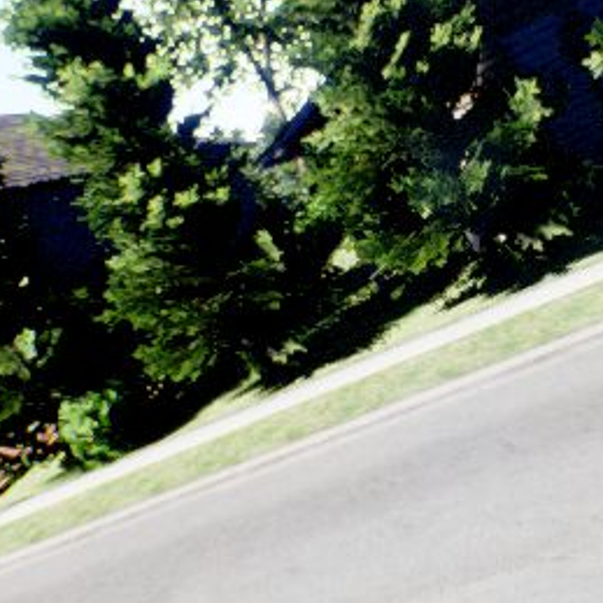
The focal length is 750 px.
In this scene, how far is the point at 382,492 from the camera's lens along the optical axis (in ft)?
26.4

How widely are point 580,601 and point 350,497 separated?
399 cm

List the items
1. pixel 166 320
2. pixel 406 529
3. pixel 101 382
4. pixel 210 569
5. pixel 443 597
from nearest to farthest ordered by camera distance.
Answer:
1. pixel 443 597
2. pixel 406 529
3. pixel 210 569
4. pixel 166 320
5. pixel 101 382

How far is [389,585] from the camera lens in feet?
20.4

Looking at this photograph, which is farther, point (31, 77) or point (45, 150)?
point (45, 150)

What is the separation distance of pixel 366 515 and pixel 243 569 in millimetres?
1461

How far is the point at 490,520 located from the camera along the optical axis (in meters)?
6.25

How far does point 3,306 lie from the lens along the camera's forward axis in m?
17.7

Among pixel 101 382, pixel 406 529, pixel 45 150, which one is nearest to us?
pixel 406 529

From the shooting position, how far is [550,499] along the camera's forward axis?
5999 millimetres

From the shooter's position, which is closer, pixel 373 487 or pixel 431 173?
pixel 373 487

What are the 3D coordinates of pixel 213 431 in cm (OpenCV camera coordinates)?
(-150, 243, 1480)

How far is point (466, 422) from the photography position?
8.62m

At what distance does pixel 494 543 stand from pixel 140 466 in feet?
34.0

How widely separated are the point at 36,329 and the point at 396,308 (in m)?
8.08

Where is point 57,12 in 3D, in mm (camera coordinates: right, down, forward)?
(-4234, -5272, 14585)

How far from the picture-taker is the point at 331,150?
14065 millimetres

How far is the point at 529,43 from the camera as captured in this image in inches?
623

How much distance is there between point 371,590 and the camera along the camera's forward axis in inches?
248

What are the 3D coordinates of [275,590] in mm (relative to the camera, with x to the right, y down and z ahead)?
(-166, 2704, 7317)

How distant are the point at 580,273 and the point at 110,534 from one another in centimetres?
838

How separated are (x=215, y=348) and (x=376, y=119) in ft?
18.4
